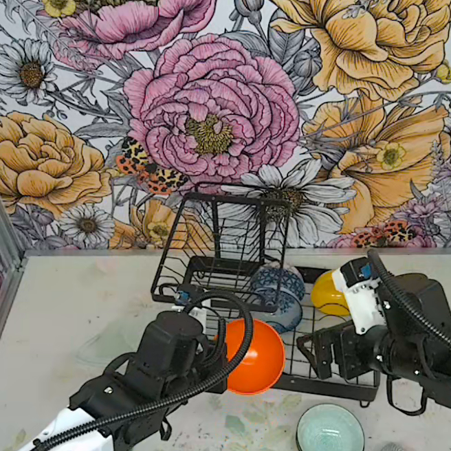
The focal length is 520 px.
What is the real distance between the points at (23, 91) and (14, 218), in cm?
32.7
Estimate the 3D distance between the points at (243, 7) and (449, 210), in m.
0.640
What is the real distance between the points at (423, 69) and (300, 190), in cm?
33.3
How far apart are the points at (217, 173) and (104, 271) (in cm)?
35.3
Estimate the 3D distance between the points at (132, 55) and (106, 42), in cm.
4.7
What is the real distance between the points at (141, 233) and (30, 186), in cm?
25.9
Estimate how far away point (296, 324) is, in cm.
106.2
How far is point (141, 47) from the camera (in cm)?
91.8
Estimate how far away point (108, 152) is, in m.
1.076
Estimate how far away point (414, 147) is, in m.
1.064
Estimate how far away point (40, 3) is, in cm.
85.7
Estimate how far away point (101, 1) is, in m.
0.859
